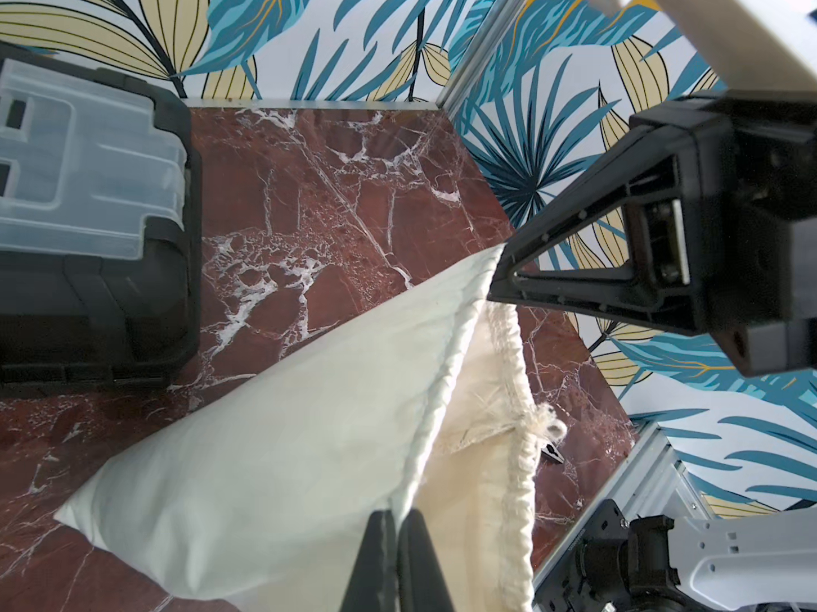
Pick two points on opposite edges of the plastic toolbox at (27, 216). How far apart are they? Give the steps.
Actual size ≈ 21.2 cm
Endpoints: (27, 50), (27, 394)
Size in the image = 394 - 50 = 344 px
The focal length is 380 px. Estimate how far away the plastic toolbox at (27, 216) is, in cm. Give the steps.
Distance from the camera = focal length * actual size / size in the image = 380 * 21.2 / 344 = 23.4 cm
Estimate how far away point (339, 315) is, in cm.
49.0
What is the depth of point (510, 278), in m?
0.160
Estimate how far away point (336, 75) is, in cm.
64.4
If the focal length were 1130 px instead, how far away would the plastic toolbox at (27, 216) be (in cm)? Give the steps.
Distance from the camera = focal length * actual size / size in the image = 1130 * 21.2 / 344 = 69.6 cm
